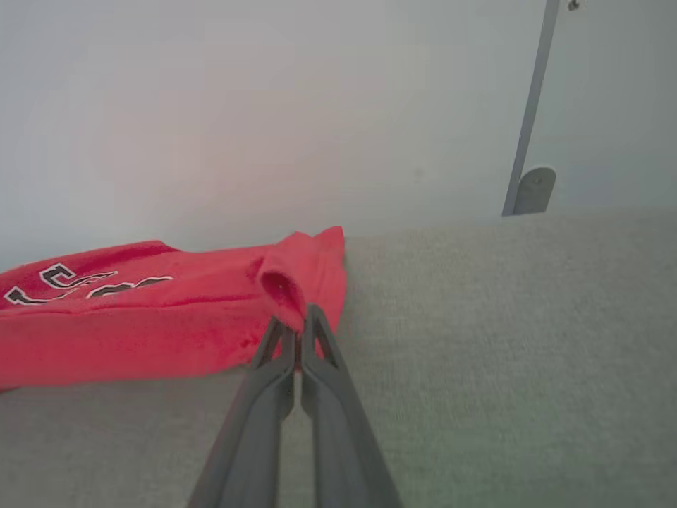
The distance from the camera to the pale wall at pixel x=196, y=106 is 35 centimetres.
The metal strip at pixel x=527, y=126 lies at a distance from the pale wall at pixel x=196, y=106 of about 34 centimetres.
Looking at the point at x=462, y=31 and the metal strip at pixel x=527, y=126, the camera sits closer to the point at x=462, y=31.
